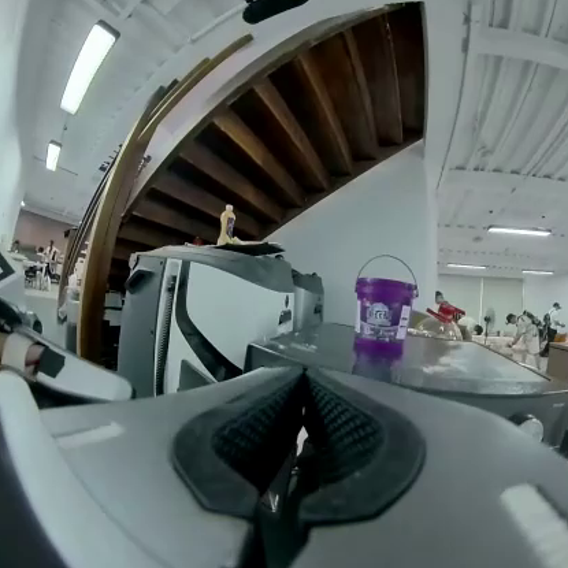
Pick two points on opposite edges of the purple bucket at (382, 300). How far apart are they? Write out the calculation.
True span ≈ 13.4 cm
Opposite edges: (358, 304), (411, 305)
Apparent span = √((411 - 358)² + (305 - 304)²) = 53 px
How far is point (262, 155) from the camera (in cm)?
128.3
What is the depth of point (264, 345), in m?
0.38
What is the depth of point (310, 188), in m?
1.86
